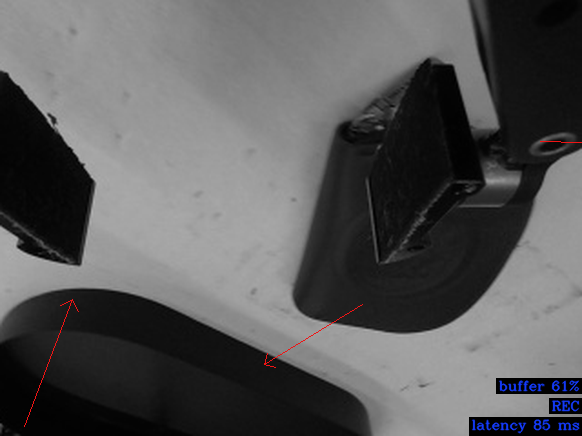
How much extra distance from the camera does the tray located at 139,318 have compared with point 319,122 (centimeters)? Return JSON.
{"result_cm": 5.0}
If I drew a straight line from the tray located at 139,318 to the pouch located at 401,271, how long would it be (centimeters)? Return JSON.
{"result_cm": 14.1}
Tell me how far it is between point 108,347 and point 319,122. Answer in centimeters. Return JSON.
{"result_cm": 20.3}
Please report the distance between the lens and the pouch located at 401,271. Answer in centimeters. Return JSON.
{"result_cm": 17.9}
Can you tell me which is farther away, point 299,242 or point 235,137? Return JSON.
{"result": "point 299,242"}
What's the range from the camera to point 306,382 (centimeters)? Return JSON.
{"result_cm": 27.1}
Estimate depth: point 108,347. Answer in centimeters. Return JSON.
{"result_cm": 25.2}
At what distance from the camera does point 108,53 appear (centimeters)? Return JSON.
{"result_cm": 14.1}
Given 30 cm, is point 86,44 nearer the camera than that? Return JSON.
{"result": true}
